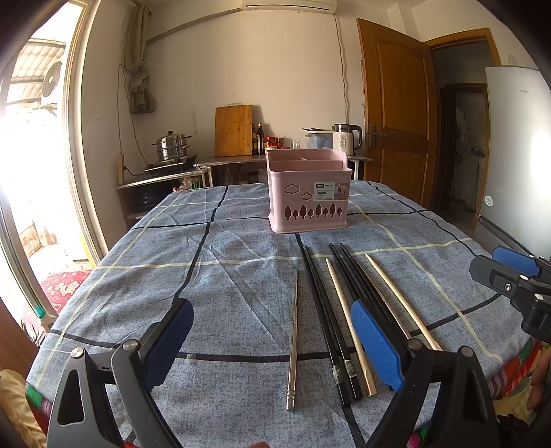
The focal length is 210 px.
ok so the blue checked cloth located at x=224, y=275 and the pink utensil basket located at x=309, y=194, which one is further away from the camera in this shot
The pink utensil basket.
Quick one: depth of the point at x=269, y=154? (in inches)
14.4 in.
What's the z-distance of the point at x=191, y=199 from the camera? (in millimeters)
591 mm.
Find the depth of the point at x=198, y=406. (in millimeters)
119 mm.
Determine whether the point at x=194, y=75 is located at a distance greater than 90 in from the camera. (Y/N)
N.
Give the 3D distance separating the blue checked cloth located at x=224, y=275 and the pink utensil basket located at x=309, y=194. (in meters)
0.197 m.
